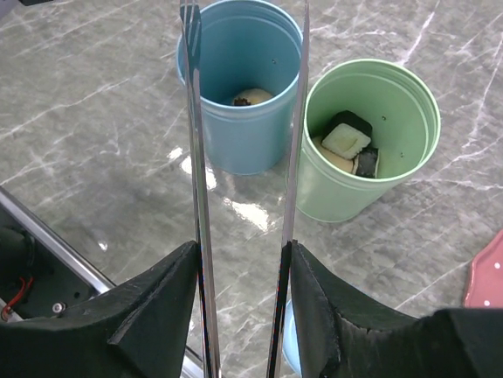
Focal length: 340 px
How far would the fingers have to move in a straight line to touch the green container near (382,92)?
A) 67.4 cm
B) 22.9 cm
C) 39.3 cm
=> B) 22.9 cm
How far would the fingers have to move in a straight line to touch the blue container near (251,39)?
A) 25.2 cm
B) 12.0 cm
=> A) 25.2 cm
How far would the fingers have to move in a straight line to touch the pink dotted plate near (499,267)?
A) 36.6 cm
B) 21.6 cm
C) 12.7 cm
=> A) 36.6 cm
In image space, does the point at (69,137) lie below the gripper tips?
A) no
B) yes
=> A) no
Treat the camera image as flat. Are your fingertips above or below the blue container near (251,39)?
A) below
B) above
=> A) below
